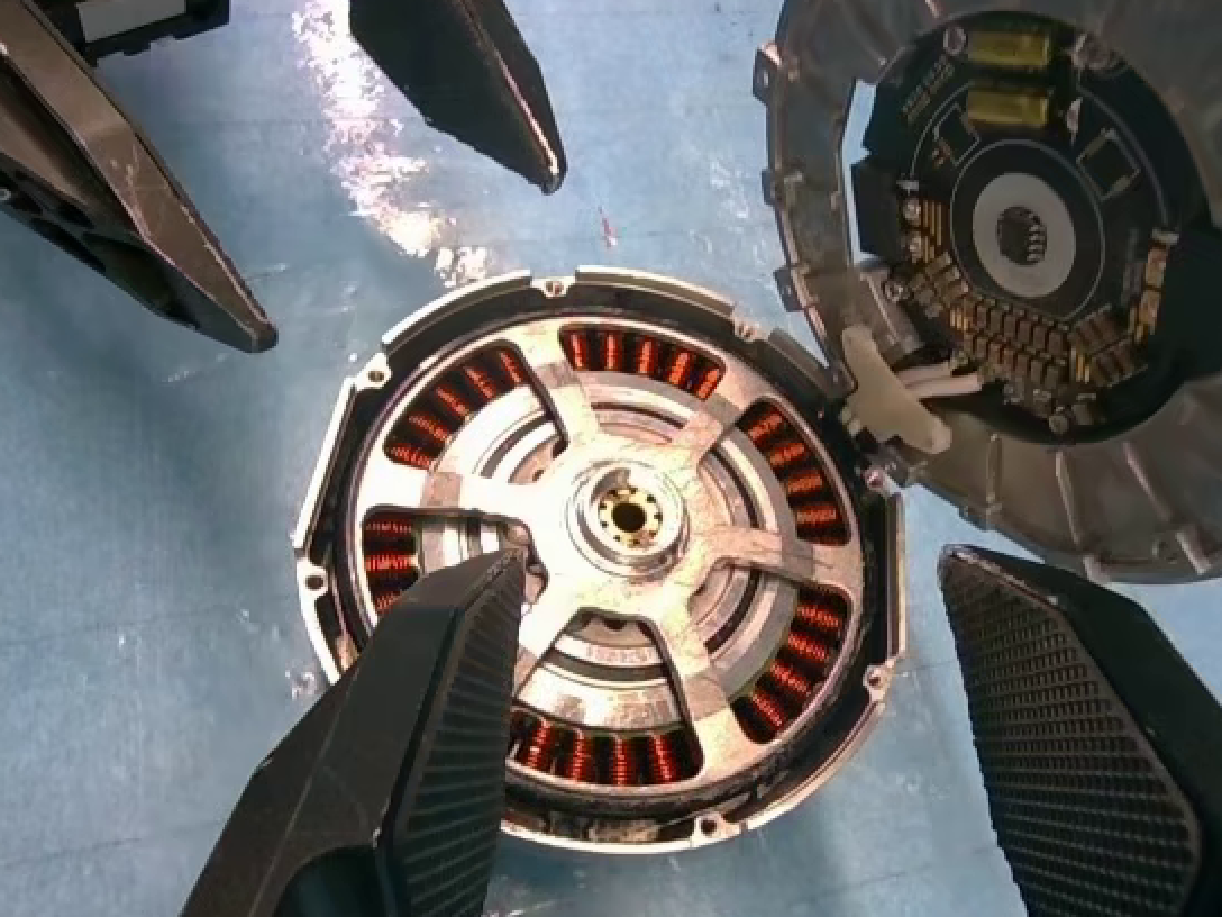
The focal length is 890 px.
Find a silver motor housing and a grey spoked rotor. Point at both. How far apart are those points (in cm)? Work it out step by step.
Silver motor housing: pixel (598, 594), depth: about 12.7 cm
Grey spoked rotor: pixel (625, 520), depth: about 13.5 cm
Gap in the image plane: about 1.1 cm
Depth gap = 13.5 - 12.7 = 0.8 cm
Distance = sqrt(gap in the image plane^2 + depth gap^2) = sqrt(1.1^2 + 0.8^2) = 1.4 cm
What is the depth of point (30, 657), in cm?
14.4
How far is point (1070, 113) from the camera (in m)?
0.096
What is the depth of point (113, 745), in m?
0.141
